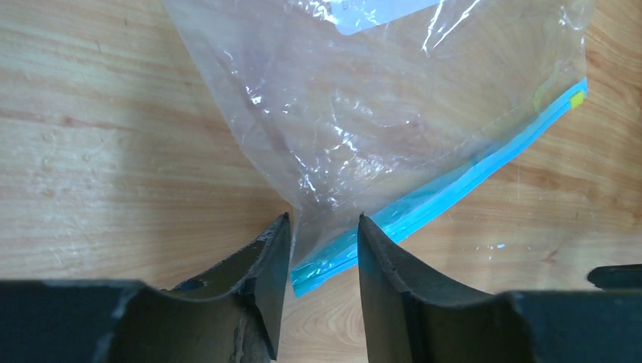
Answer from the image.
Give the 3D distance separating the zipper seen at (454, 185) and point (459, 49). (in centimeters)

Around 7.9 cm

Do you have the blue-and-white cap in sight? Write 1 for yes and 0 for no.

0

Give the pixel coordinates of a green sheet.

There isn't a green sheet in this view.

